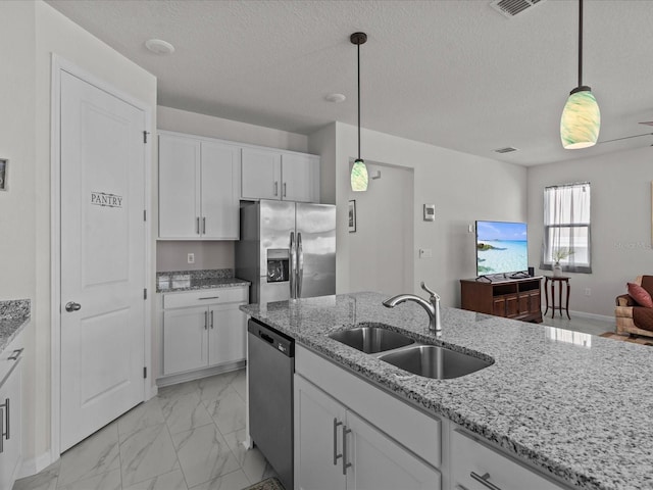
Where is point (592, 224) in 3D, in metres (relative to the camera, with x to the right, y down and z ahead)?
(4.40, -0.35, 5.97)

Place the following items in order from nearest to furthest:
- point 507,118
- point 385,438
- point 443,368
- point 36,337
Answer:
point 385,438 → point 443,368 → point 36,337 → point 507,118

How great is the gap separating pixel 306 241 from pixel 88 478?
100 inches

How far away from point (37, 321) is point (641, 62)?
4.66 m

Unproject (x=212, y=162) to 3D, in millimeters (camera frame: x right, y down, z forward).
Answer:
(-1163, -840, 3688)

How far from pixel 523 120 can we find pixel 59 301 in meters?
4.82

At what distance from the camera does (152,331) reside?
3.11 meters

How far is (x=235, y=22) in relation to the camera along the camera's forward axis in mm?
2361

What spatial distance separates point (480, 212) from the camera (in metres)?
5.98

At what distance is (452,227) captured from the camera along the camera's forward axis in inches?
219

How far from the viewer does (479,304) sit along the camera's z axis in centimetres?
530

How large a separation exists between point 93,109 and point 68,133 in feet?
0.89

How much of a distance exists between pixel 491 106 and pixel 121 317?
13.1ft

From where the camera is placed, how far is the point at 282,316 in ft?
6.61

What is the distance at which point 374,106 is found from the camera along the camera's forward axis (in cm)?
377

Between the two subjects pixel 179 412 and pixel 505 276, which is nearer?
pixel 179 412

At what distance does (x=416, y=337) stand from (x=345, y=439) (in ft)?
1.80

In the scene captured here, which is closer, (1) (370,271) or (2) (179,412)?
(2) (179,412)

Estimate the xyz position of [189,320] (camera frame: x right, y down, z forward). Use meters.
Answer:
(-1.27, 0.70, 3.35)

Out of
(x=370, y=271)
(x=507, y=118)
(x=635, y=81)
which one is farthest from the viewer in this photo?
(x=370, y=271)

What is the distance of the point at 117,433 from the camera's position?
251 centimetres

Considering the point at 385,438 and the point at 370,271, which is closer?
the point at 385,438

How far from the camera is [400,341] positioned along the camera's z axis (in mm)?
1794
